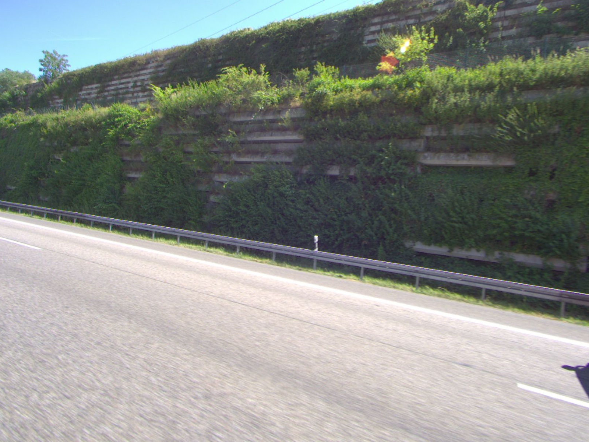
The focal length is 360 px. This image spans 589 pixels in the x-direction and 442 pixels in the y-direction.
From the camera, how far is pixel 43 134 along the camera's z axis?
1345 inches

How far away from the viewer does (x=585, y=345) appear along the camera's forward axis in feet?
23.8

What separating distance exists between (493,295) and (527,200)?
13.8 ft

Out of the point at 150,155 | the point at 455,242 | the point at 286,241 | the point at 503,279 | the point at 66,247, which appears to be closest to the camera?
the point at 66,247

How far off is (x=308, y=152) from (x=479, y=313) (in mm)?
11848

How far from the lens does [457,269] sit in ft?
45.7

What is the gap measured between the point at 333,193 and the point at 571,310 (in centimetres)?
1009

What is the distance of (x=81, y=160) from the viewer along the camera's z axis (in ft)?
95.9

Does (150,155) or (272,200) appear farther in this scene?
(150,155)

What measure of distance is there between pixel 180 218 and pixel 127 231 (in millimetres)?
4180

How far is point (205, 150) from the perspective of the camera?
2316 centimetres

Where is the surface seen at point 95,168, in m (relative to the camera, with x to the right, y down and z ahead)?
(-15.08, -3.83, 27.69)

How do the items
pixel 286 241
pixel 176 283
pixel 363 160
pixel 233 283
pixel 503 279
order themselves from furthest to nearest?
pixel 286 241, pixel 363 160, pixel 503 279, pixel 233 283, pixel 176 283

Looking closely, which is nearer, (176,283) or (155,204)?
(176,283)

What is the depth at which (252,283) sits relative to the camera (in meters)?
9.27

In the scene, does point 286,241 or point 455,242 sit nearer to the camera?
point 455,242

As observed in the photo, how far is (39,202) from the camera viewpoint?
32026 mm

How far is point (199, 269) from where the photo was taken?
10.7 meters

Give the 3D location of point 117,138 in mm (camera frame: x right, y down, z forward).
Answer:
(-13523, -6081, 27969)

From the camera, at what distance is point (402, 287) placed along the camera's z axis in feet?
40.6

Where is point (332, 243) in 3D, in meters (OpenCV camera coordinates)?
(1.79, 1.00, 16.91)

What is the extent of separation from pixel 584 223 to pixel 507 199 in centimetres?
247

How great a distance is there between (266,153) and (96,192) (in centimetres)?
1490
